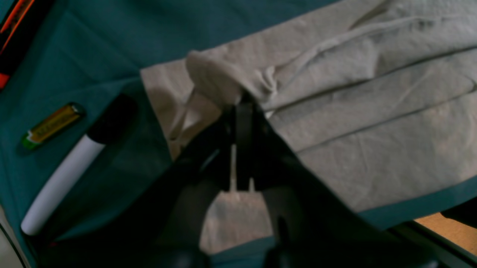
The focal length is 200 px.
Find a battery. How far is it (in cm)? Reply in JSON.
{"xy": [52, 124], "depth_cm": 15.4}
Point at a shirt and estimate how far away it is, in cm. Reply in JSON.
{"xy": [373, 111], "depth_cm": 17.4}
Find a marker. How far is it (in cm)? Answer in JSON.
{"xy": [63, 178], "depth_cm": 15.9}
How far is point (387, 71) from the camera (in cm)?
17.1
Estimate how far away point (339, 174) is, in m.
0.178
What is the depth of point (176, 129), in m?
0.159
